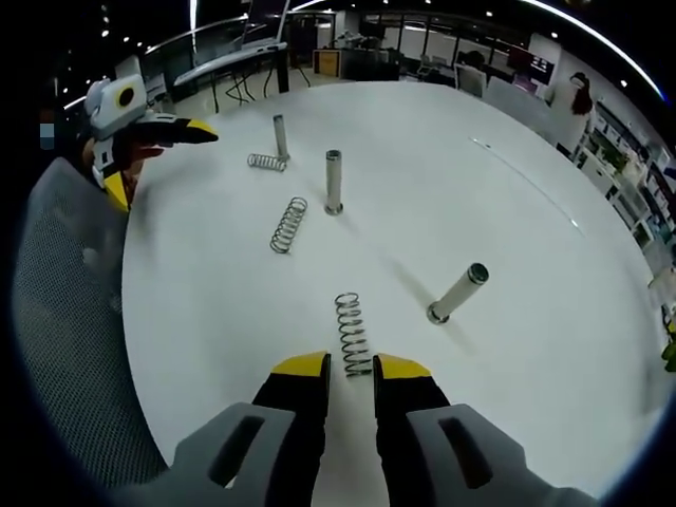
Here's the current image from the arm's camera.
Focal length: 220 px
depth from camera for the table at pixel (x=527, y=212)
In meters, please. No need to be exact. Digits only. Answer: 0.22
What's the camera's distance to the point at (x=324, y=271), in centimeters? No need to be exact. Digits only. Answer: 16
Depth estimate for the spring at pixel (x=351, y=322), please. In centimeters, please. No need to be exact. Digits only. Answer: 14
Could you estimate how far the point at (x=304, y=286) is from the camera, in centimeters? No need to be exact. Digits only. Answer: 15
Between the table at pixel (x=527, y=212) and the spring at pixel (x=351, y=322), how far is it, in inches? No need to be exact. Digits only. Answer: 11
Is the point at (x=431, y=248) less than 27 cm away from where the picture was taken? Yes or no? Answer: yes
